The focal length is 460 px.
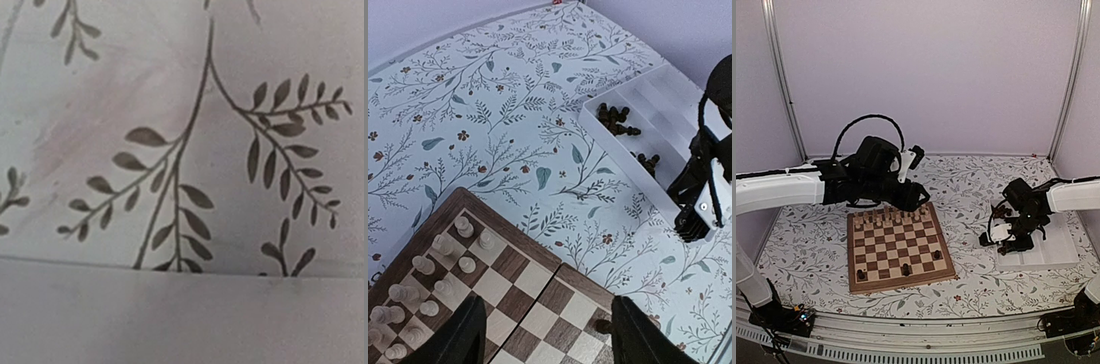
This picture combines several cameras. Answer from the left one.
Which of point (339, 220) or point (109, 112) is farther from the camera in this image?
point (339, 220)

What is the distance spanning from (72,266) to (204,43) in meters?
0.047

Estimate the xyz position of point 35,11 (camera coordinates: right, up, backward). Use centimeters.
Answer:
(-2.3, 2.8, -6.9)

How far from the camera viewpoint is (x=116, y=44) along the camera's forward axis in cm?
7.5

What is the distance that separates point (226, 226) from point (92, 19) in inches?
1.82

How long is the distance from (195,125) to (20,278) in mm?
41

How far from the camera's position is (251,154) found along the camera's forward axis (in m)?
0.088

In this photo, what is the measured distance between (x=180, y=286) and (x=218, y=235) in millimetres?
13

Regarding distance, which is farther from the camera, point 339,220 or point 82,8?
point 339,220

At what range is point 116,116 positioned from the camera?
7.8cm

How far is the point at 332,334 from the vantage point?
0.075m

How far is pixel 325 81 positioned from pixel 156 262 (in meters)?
0.049

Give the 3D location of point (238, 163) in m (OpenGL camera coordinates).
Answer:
(0.011, 0.004, -0.087)

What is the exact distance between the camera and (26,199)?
0.077 meters

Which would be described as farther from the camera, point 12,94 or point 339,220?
point 339,220

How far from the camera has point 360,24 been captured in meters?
0.088

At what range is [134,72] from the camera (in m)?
0.077

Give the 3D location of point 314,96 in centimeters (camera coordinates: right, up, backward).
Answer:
(2.7, 1.7, -8.9)

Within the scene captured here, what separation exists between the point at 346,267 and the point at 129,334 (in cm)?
6.1

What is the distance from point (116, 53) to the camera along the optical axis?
75 mm

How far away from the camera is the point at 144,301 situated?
74mm
